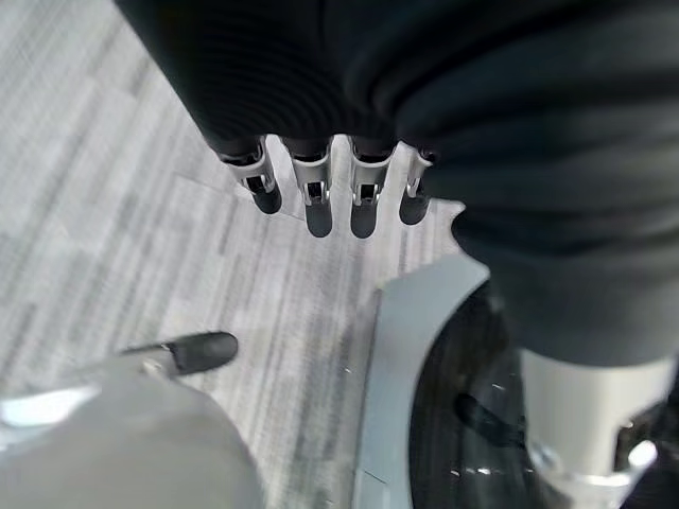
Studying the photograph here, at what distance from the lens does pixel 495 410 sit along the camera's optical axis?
0.38m

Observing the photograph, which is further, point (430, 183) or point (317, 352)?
point (317, 352)

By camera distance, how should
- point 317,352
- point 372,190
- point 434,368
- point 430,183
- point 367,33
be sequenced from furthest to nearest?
point 317,352, point 434,368, point 372,190, point 430,183, point 367,33

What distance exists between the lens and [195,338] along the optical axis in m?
0.52

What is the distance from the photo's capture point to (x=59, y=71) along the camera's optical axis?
21.98 inches

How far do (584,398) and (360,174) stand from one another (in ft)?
0.34

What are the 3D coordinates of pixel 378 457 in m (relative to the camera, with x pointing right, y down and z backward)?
(0.054, 0.311, -0.559)

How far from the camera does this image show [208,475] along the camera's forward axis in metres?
0.16

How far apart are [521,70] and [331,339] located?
607mm

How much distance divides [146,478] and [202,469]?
2.4cm

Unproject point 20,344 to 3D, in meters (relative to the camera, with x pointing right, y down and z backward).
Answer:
(-0.466, 0.102, -0.472)

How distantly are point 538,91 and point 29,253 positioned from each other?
2.210 feet

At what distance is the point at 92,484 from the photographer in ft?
0.46

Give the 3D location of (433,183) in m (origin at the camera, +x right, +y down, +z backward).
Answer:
(0.019, -0.019, -0.072)

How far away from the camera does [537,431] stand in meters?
0.09

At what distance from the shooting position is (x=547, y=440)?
3.49 inches

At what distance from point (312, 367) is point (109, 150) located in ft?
1.67

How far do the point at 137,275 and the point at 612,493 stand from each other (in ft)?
2.00

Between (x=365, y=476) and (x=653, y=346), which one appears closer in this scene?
(x=653, y=346)

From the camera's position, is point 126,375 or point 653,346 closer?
point 653,346

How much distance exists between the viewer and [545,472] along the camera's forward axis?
3.71 inches

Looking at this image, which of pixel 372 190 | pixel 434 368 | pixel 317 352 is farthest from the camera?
pixel 317 352

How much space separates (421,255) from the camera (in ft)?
2.48
